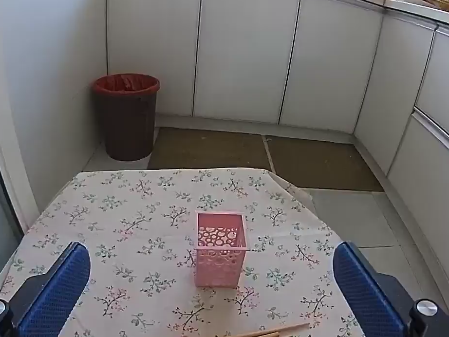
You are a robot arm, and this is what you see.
One statement says the floral cloth @ <133, 221> is right of the image centre; another says it is left. Which should be accepted, the first or the second?
(A) the first (B) the second
=> B
Seen through the front of a slide of this image, which side holds the floral cloth @ <133, 221>, right or left?
(A) left (B) right
=> A
